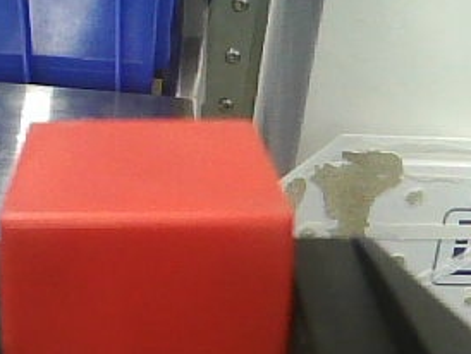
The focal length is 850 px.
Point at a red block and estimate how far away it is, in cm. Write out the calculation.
Position in the image: (145, 250)
Opposite edges: (0, 293), (291, 293)
Apparent size = 291 - 0 = 291 px
Actual size ~ 3.3 cm
Distance from the camera = focal length * actual size / apparent size = 850 * 3.3 / 291 = 9.6 cm
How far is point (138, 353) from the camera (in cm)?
9.7
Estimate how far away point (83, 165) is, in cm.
10.4
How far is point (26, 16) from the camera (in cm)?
56.8
